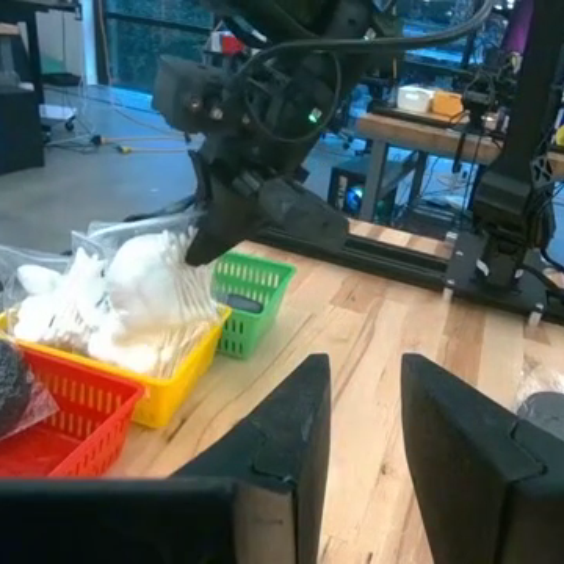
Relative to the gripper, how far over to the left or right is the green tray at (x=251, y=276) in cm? 9.0 to the left
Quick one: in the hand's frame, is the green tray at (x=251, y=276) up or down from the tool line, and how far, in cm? 11.6 down
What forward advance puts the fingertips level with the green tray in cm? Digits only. 40.8
